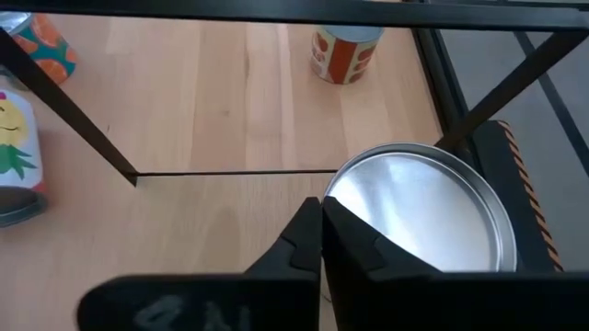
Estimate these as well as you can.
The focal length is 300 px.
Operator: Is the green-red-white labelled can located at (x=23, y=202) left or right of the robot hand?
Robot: left
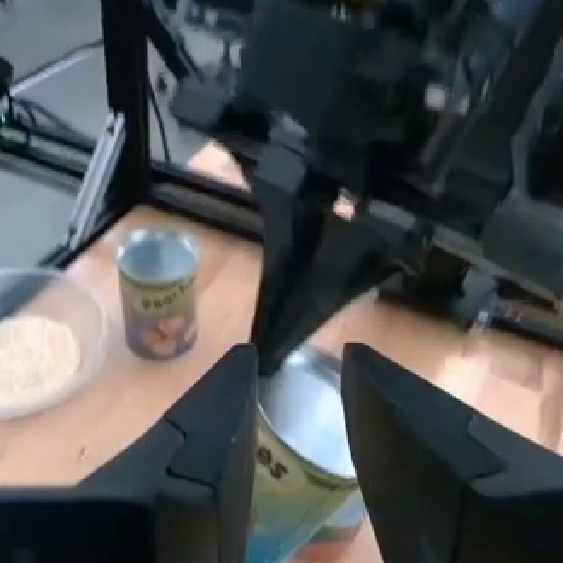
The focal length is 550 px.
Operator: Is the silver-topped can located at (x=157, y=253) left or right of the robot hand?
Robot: left
